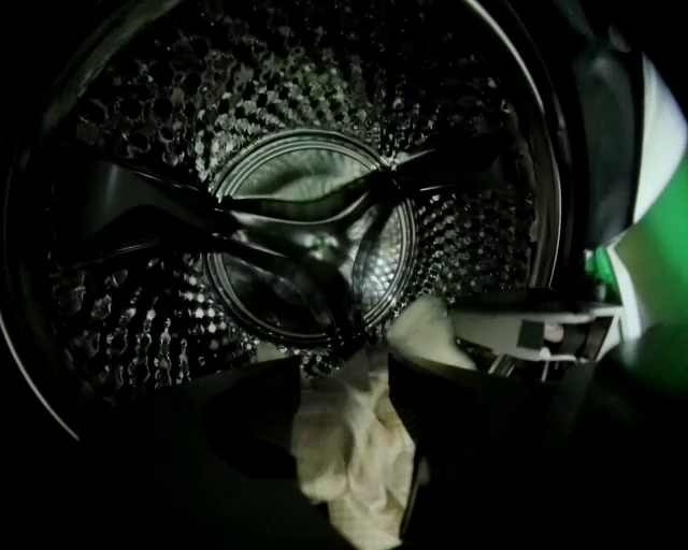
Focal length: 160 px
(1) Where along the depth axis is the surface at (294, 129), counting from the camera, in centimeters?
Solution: about 26.0 cm
